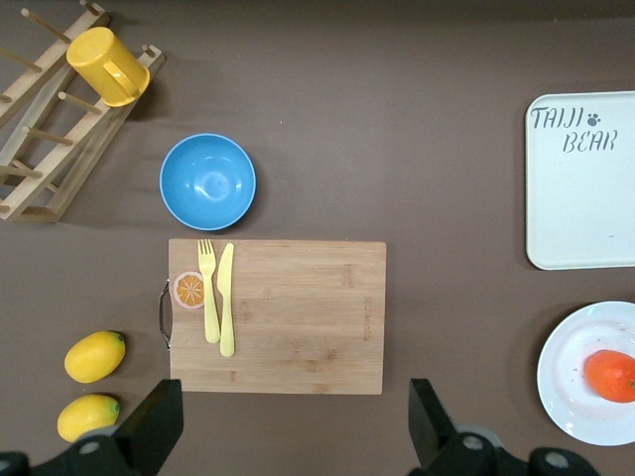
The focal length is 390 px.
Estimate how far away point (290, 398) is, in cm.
61.0
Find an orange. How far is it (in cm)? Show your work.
Location: (189, 283)
Opposite edges: (188, 272), (188, 308)
Apparent span = 308 - 272 = 36 px
Real span ≈ 5.6 cm
Distance = focal length × real span / apparent span = 390 × 5.6 / 36 = 60.7 cm
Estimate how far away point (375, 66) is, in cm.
58.1
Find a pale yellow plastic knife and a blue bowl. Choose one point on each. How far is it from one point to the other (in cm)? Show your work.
Pale yellow plastic knife: at (223, 280), depth ≈ 58.3 cm
Blue bowl: at (208, 176), depth ≈ 57.6 cm
Difference across the image ≈ 15.8 cm
Depth difference = 58.3 - 57.6 = 0.7 cm
Distance = √(difference across the image² + depth difference²) = √(15.8² + 0.7²) = 15.8 cm
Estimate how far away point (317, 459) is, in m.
0.61
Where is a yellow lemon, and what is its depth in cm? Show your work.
Location: (95, 356)
Opposite edges: (86, 337), (105, 375)
Apparent span = √((105 - 86)² + (375 - 337)²) = 42 px
Real span ≈ 6.3 cm
Distance = focal length × real span / apparent span = 390 × 6.3 / 42 = 58.5 cm
